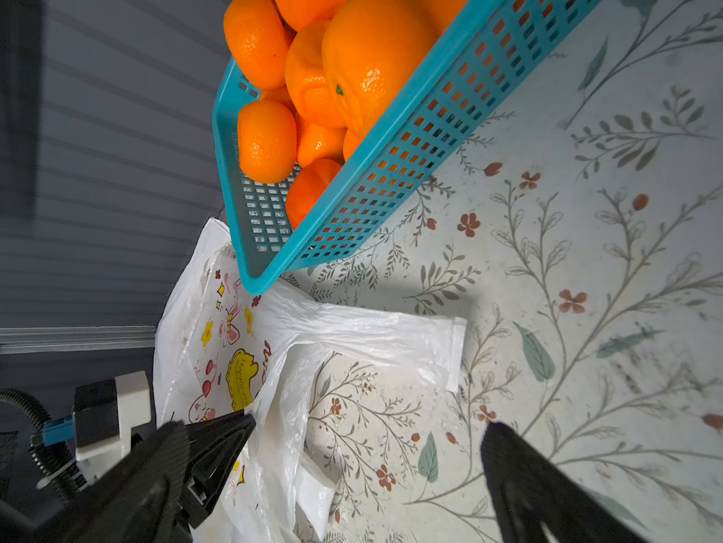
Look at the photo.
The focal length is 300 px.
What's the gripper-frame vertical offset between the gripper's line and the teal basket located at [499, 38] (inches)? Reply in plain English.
The TCP, moving up or down in the tool frame to center on the teal basket, needs to go 4.6 in up.
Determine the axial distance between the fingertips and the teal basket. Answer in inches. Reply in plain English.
To be level with the teal basket, the gripper must still advance 5.1 in.
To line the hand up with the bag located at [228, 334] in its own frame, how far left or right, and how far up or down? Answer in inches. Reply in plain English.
Aligning the claw with the bag located at [228, 334] in the tool frame takes 6.6 in left and 8.1 in down.
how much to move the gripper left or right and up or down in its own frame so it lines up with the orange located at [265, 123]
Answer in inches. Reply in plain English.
To line the gripper up with the orange located at [265, 123] in its own frame, it should move 2.7 in left and 2.9 in up.
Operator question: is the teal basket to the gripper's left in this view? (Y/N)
N.
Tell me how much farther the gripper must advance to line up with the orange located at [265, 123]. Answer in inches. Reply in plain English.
The axial distance from the jaws to the orange located at [265, 123] is 9.6 in.
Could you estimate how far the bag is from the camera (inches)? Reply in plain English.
The bag is at a depth of 18.3 in.
